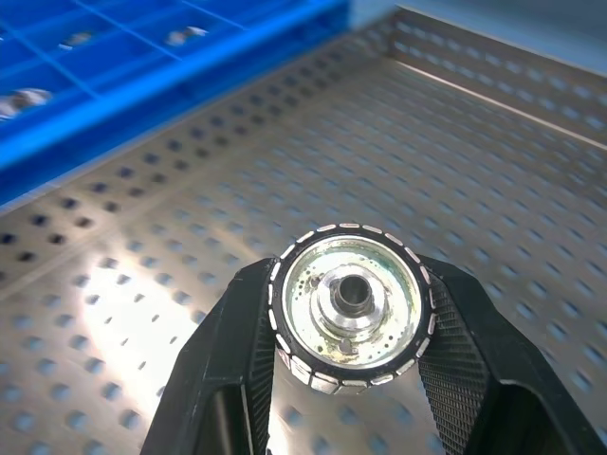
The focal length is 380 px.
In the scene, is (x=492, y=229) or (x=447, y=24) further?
(x=447, y=24)

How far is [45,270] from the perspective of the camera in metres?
0.213

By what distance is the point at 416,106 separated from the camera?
30.6 cm

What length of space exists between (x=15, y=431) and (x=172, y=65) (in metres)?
0.203

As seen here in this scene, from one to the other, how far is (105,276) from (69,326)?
0.032 meters

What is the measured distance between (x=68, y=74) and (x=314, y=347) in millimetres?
280

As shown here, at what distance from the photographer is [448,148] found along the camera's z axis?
27.6 centimetres

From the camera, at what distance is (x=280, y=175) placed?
0.851 feet

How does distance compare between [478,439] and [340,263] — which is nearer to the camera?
[478,439]

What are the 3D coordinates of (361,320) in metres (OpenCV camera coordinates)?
(0.014, 0.020, 0.077)

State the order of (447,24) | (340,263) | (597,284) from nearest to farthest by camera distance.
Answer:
(340,263) → (597,284) → (447,24)

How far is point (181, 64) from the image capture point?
0.228 metres

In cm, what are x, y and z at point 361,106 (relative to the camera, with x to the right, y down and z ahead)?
(5.4, -9.5, 30.6)

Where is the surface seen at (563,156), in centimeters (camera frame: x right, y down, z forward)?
(19.4, -4.8, 26.8)

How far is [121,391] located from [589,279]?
0.823 feet

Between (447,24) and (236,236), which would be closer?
(236,236)

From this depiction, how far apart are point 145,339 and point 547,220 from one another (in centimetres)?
24.6

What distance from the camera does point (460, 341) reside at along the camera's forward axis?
68 mm

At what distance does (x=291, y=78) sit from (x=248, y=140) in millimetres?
58

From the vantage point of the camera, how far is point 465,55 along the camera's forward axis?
30.9 centimetres

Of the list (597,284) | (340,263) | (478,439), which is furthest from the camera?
(597,284)

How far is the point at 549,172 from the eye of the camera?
0.259 m

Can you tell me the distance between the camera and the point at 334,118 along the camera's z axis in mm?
297
